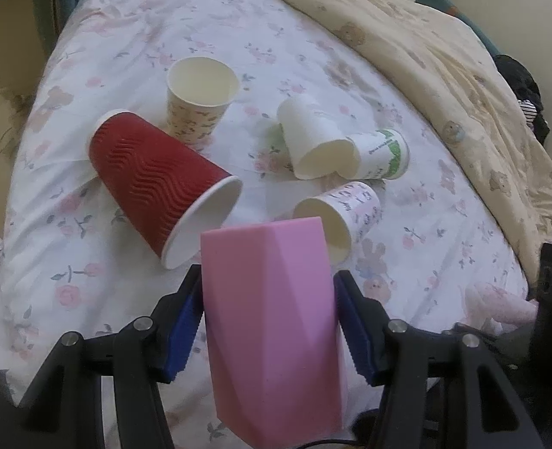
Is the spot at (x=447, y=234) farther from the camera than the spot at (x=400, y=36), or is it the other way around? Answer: The spot at (x=400, y=36)
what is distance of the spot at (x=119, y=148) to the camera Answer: About 16.5 centimetres
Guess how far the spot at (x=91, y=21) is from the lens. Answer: About 23.6 centimetres
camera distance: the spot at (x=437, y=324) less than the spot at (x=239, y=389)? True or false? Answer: False
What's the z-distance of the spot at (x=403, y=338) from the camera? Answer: About 7.1 centimetres
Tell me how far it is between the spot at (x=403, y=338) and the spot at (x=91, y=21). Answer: About 49.6 centimetres
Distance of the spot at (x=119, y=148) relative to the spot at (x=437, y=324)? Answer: About 39.7 centimetres
